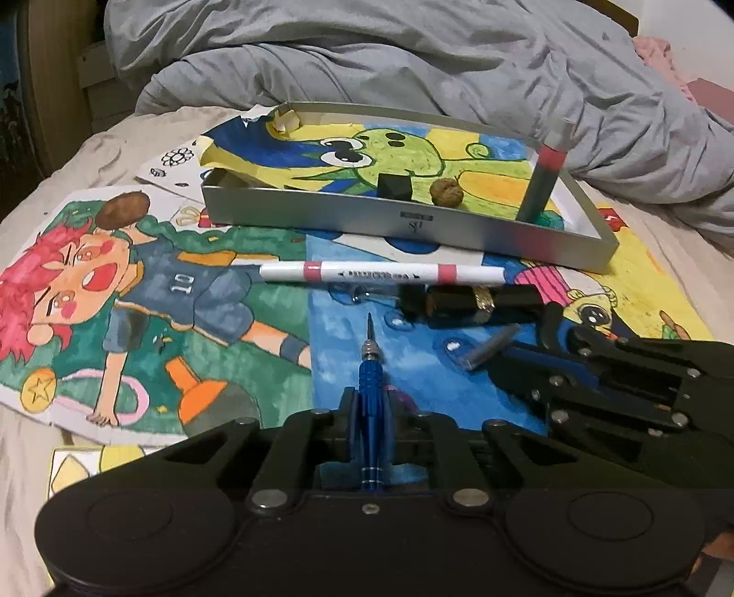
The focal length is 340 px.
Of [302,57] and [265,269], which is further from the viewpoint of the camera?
[302,57]

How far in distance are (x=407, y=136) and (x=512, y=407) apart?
36.5 centimetres

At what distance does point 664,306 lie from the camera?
0.241 metres

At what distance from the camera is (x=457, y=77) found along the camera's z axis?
39.5 cm

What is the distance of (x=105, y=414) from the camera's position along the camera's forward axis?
5.53 inches

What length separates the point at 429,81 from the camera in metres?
0.389

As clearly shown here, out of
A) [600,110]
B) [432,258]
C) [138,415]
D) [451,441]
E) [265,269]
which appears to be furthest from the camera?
[600,110]

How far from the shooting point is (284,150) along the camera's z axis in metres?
0.345

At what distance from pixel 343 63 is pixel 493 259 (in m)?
0.374

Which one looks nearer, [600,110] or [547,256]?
[547,256]

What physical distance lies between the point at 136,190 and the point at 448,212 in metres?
0.315

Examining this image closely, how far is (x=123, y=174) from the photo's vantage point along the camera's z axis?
310 mm

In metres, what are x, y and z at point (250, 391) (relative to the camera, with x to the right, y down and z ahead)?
(-0.063, 0.039, 0.170)

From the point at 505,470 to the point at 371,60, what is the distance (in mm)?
505

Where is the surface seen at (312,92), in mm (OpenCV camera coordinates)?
(-87, -328, 422)

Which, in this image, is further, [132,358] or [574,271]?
[574,271]

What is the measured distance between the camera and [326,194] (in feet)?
0.762

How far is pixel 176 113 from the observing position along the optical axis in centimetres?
45.2

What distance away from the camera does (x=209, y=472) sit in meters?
0.064

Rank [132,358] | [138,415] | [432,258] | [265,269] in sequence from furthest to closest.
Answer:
[432,258]
[265,269]
[132,358]
[138,415]

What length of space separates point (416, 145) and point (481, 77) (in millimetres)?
163

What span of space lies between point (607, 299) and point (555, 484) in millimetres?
248

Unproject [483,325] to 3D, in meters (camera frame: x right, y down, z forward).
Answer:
(0.073, 0.006, 0.216)
